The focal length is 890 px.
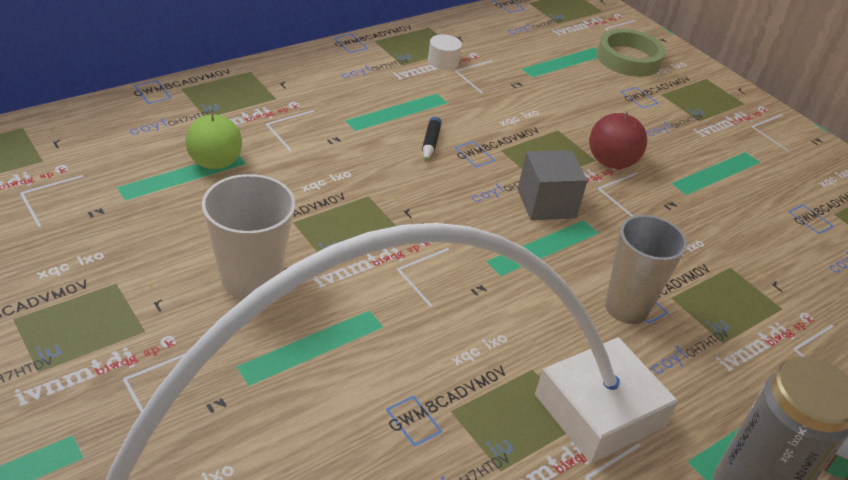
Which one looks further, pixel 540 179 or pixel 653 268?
pixel 540 179

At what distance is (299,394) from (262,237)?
147 mm

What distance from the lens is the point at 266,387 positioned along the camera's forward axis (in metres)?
0.802

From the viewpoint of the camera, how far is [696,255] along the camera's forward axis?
39.58 inches

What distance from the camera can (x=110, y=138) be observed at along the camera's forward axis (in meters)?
1.048

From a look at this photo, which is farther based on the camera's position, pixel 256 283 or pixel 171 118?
pixel 171 118

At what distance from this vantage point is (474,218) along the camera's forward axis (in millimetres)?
1011

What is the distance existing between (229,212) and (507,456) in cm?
35.8

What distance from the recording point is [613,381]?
2.571 feet

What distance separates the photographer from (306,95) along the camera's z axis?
3.806ft

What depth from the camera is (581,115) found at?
3.926ft

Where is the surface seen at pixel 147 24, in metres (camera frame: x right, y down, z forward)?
(-0.364, -0.283, 1.165)

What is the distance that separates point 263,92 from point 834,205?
29.08 inches

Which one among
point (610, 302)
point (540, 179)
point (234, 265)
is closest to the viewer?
point (234, 265)

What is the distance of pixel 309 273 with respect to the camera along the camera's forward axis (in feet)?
1.538

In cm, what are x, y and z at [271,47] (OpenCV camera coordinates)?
(-22.5, -28.3, 130.4)

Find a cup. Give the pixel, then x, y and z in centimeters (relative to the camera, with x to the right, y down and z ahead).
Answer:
[640,269], at (20.9, 2.8, 85.4)

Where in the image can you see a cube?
(551,185)

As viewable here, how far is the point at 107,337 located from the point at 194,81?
44.5 cm
